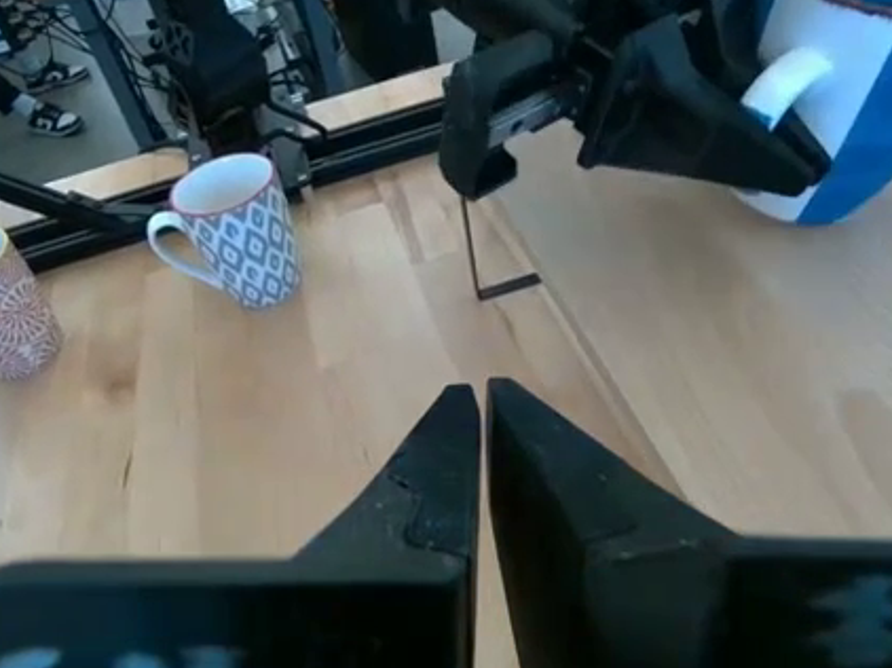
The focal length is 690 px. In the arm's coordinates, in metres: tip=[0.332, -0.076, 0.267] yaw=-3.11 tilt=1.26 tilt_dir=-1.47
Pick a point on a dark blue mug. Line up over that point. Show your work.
Dark blue mug: pixel (884, 56)
Where the gripper would land: below the picture
Offset right in the picture: about 0.150 m
Offset up in the picture: about 0.165 m
Picture right, in the arm's axes = (cos(yaw), sin(yaw)) = (cos(-3.11), sin(-3.11)) = (-1.000, -0.032)
Picture up, in the arm's axes = (-sin(yaw), cos(yaw)) = (0.032, -1.000)
Move = offset right * picture right + offset up * picture up = 0.150 * (-1.000, -0.032) + 0.165 * (0.032, -1.000) = (-0.145, -0.170) m
New position = tip + move = (0.332, -0.076) + (-0.145, -0.170) = (0.187, -0.246) m
Distance to move = sqrt((-0.145)^2 + (-0.170)^2) = 0.223 m
Already lined up (within 0.02 m)? 0.223 >= 0.02, so no
